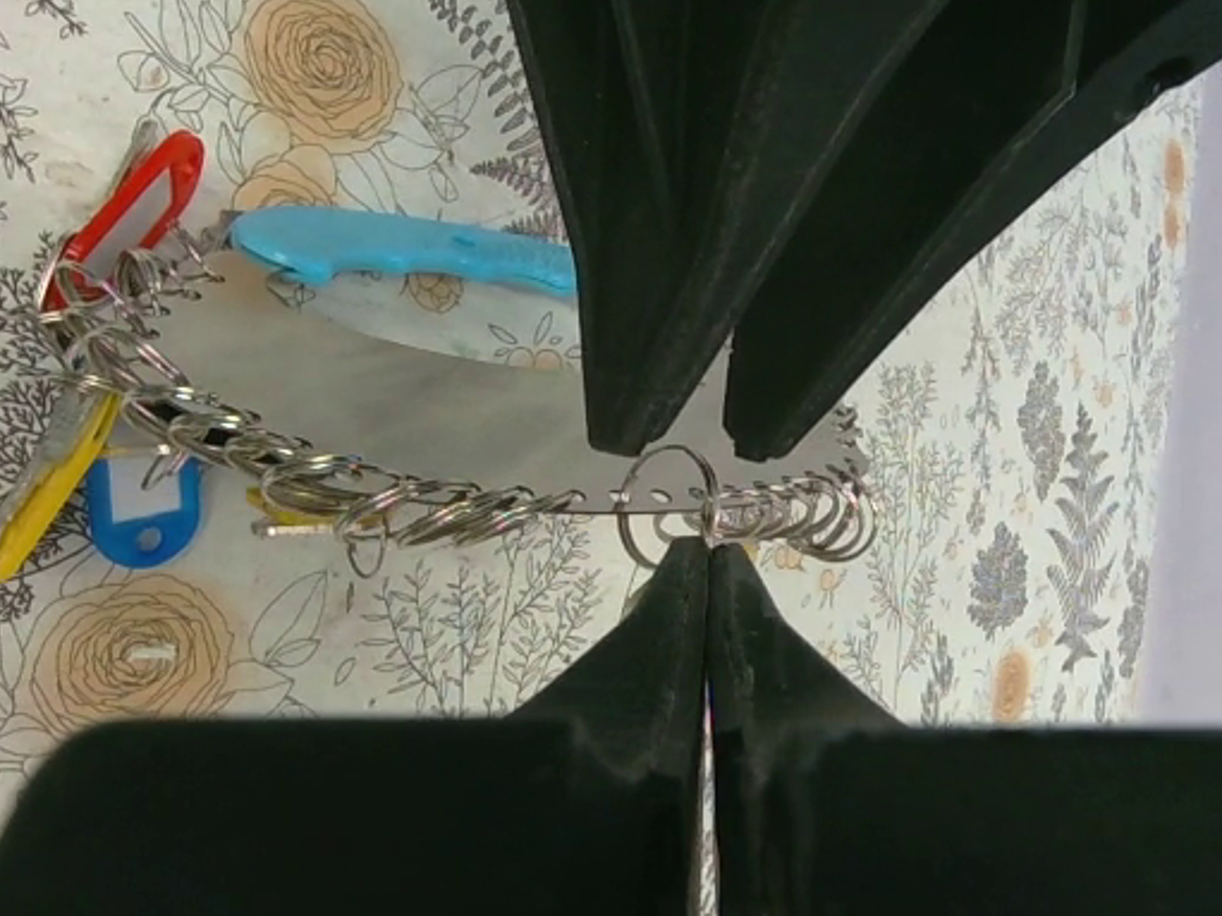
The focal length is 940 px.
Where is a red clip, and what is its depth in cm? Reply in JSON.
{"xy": [144, 206], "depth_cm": 19.7}
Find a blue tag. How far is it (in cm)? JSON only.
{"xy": [139, 524], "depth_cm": 19.6}
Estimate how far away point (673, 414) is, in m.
0.13
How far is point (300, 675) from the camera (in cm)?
22.8
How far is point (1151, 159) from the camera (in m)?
0.61
